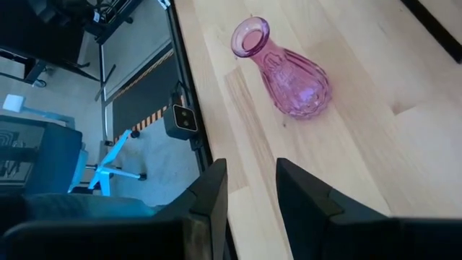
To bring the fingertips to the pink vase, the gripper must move 4 centimeters to the right, 3 centimeters up and 13 centimeters forward.
